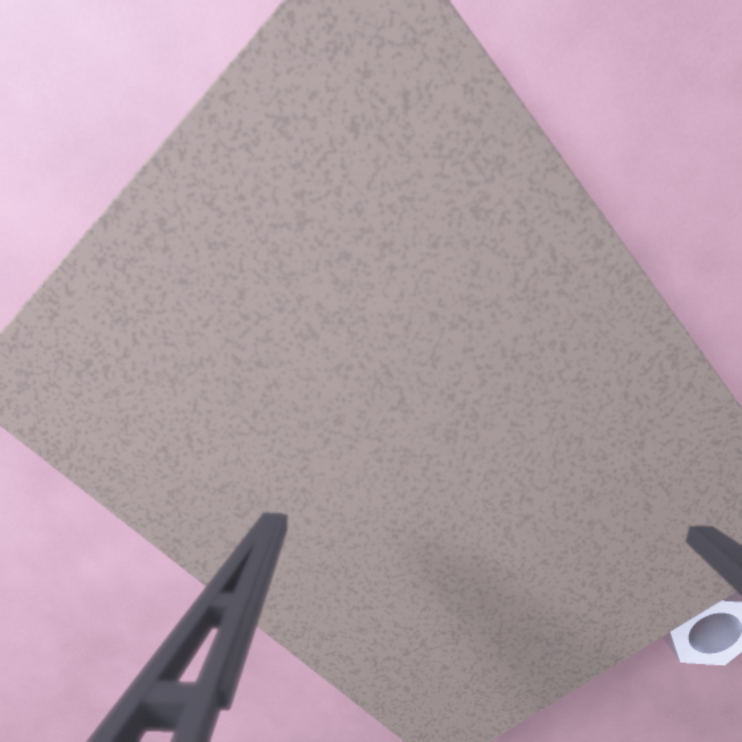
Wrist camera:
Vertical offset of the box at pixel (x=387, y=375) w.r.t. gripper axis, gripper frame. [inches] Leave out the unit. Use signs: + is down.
-1.0
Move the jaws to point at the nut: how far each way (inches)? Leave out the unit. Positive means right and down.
[4.6, 3.8]
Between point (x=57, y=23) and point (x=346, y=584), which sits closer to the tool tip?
point (x=346, y=584)
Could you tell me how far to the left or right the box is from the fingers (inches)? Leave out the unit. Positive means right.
-0.8
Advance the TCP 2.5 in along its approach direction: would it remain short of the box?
no
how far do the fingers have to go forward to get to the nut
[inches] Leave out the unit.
2.5
